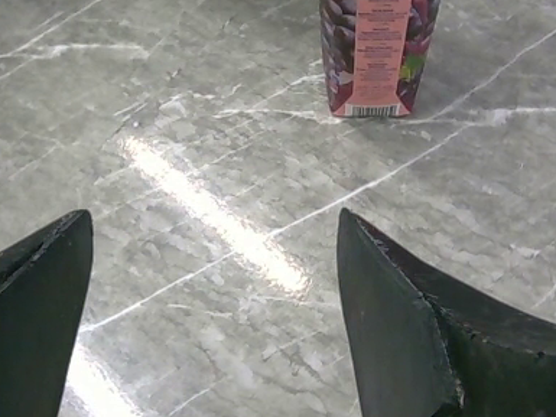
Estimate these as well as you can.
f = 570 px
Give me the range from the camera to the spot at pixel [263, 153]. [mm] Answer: 441 mm
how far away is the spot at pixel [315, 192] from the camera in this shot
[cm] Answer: 42.5 cm
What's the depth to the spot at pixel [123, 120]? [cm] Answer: 46.6 cm
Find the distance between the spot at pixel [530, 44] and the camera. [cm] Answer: 44.8 cm
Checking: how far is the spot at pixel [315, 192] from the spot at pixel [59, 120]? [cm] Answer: 23.0 cm
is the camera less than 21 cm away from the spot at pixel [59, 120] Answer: no
